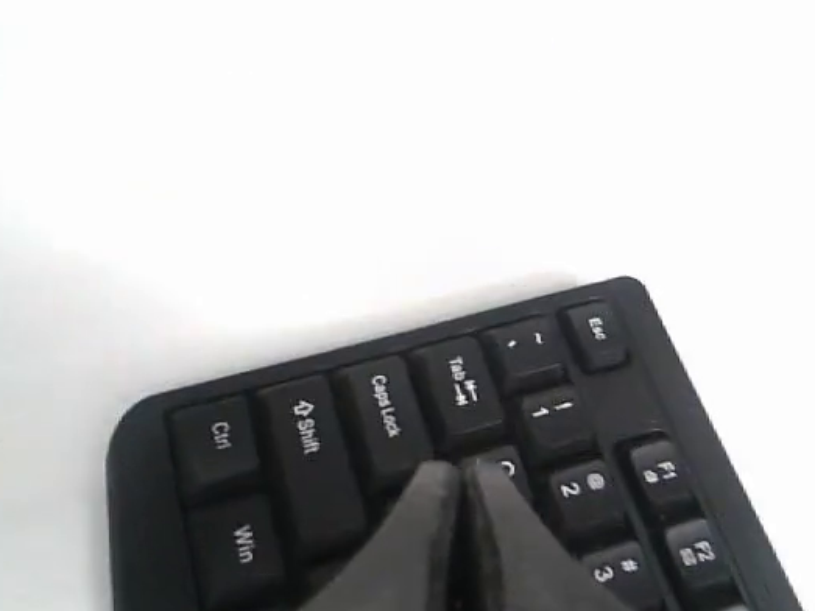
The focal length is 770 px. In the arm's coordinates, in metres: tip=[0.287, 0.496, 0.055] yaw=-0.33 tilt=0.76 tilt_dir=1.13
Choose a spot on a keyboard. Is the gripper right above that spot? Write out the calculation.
Keyboard: at (253, 479)
Going straight down, the gripper lands at: (419, 597)
Gap right in the picture ≈ -0.039 m
Gap up in the picture ≈ 0.022 m
Picture right, in the arm's axes = (cos(yaw), sin(yaw)) = (cos(-0.33), sin(-0.33)) = (0.946, -0.324)
Picture up, in the arm's axes = (-sin(yaw), cos(yaw)) = (0.324, 0.946)
Move = gap right · picture right + gap up · picture up = -0.039 · (0.946, -0.324) + 0.022 · (0.324, 0.946) = (-0.030, 0.033) m
Goal = tip + move = (0.287, 0.496) + (-0.030, 0.033) = (0.257, 0.529) m
Length of the move = √((-0.030)² + 0.033²) = 0.045 m
Lined up (within 0.02 m)? 0.045 ≥ 0.02, so no
